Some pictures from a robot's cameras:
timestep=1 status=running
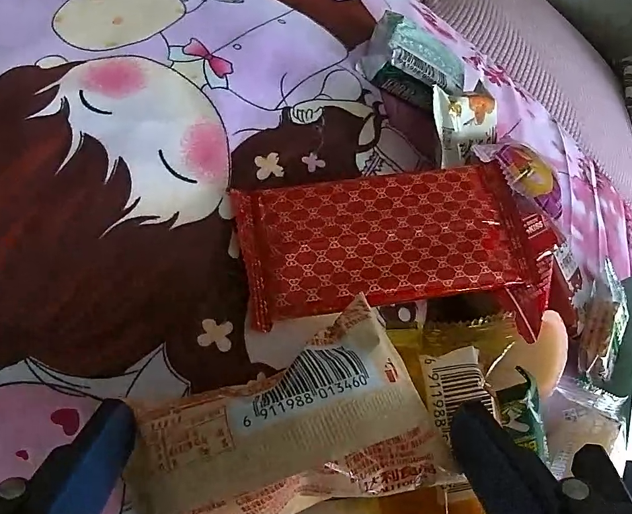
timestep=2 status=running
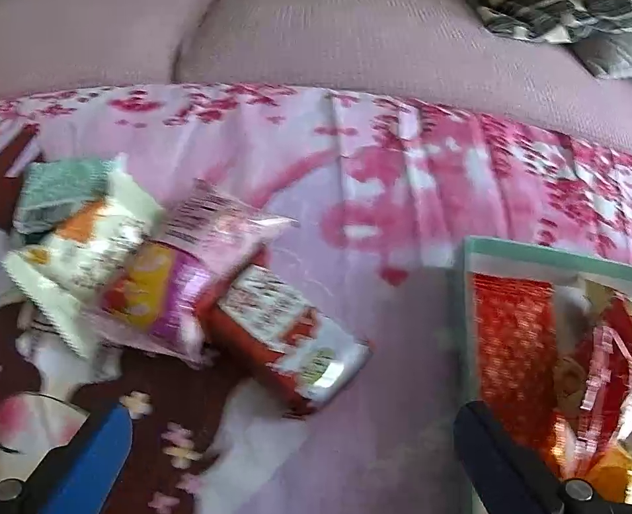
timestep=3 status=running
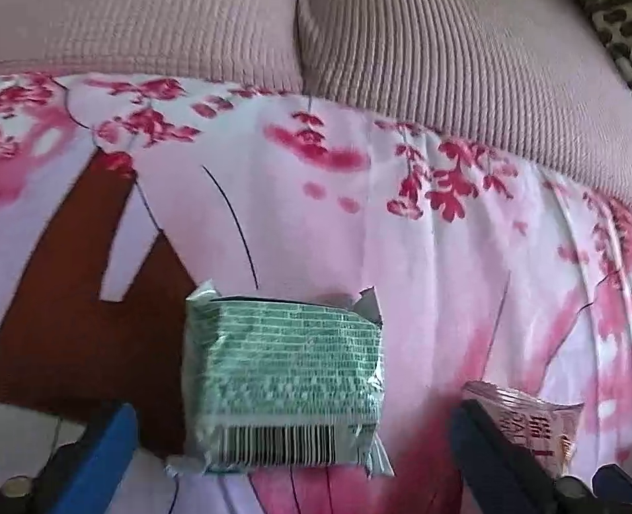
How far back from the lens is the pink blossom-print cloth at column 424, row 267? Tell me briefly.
Close to 178mm.
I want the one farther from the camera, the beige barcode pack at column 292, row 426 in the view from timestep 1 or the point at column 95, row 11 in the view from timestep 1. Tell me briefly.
Farther: the point at column 95, row 11 in the view from timestep 1
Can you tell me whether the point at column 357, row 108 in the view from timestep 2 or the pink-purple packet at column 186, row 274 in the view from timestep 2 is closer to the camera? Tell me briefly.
Should be the pink-purple packet at column 186, row 274 in the view from timestep 2.
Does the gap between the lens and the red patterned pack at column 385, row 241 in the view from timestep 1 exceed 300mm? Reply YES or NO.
NO
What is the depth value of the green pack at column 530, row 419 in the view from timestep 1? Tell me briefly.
It's roughly 141mm from the lens.
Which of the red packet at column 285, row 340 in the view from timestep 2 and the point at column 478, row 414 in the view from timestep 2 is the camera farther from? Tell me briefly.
The red packet at column 285, row 340 in the view from timestep 2 lies farther out.
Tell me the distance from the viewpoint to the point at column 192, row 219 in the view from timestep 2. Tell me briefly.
It's 193mm away.
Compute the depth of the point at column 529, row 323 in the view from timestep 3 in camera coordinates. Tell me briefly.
About 182mm from the camera.
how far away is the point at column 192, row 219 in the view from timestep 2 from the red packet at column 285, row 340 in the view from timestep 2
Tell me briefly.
It's about 75mm.
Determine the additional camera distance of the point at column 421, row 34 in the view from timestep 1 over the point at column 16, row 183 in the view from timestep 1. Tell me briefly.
104mm.
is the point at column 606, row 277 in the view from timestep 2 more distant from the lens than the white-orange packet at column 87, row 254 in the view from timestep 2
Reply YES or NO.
YES
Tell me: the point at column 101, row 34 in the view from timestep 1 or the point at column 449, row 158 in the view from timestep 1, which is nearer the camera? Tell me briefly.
Going with the point at column 101, row 34 in the view from timestep 1.
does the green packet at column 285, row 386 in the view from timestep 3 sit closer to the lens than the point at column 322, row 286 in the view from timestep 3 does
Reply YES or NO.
YES
